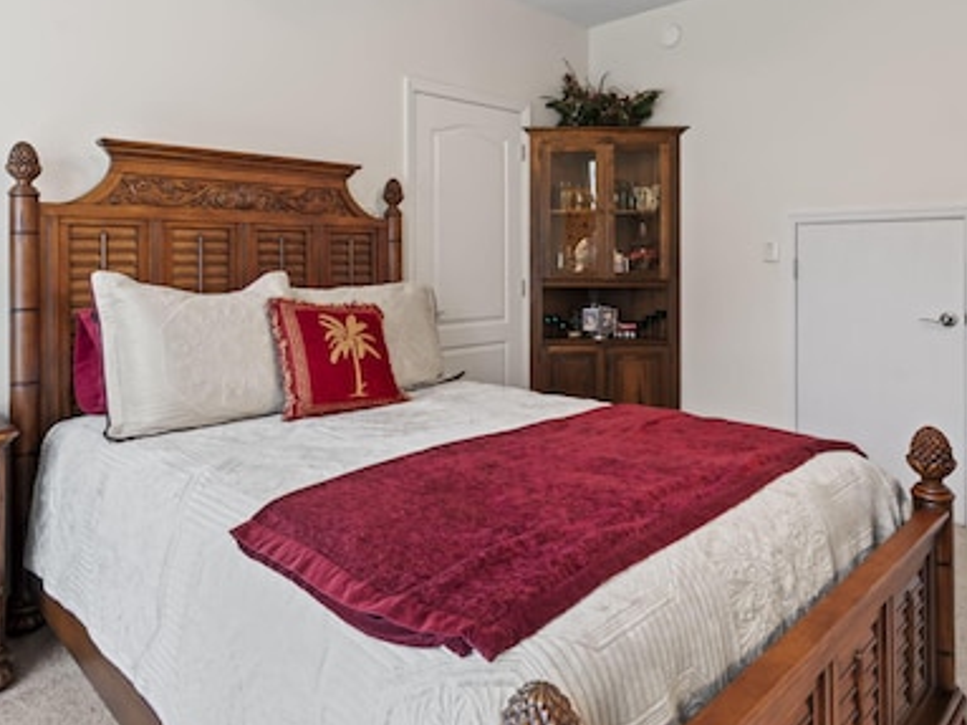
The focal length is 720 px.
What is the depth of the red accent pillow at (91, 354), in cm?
253.7
